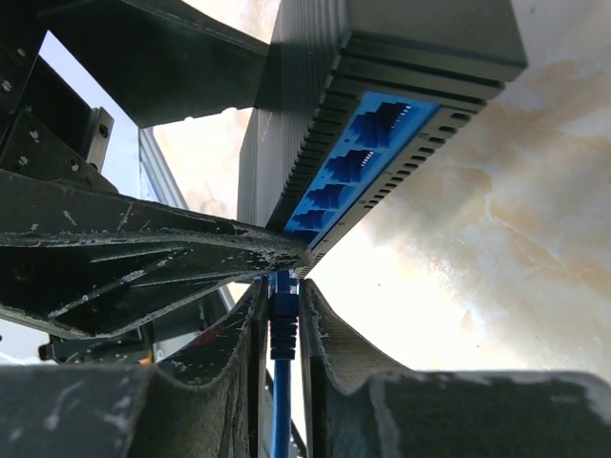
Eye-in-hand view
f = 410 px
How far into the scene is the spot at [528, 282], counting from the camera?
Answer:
130 mm
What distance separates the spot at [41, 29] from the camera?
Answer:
134 mm
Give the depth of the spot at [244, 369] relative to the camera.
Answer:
75 mm
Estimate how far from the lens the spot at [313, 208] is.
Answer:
105 mm
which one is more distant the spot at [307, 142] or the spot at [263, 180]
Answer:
the spot at [263, 180]
